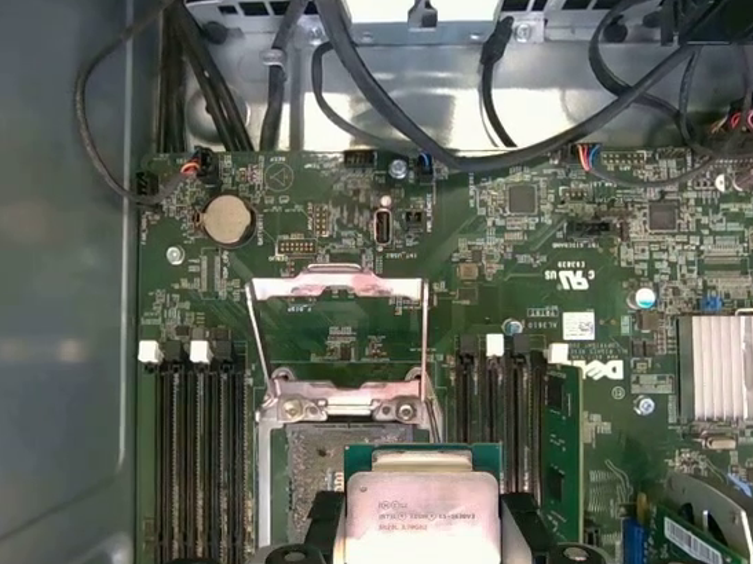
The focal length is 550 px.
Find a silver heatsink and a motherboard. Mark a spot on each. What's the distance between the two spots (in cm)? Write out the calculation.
Silver heatsink: at (741, 366), depth ≈ 21.4 cm
Motherboard: at (631, 336), depth ≈ 22.4 cm
Difference across the image ≈ 4.1 cm
Depth difference = 22.4 - 21.4 = 1.0 cm
Straight-line distance = sqrt(difference across the image^2 + depth difference^2) = sqrt(4.1^2 + 1.0^2) = 4.2 cm
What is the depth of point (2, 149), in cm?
15.5
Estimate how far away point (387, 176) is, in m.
0.230
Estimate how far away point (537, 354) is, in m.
0.218
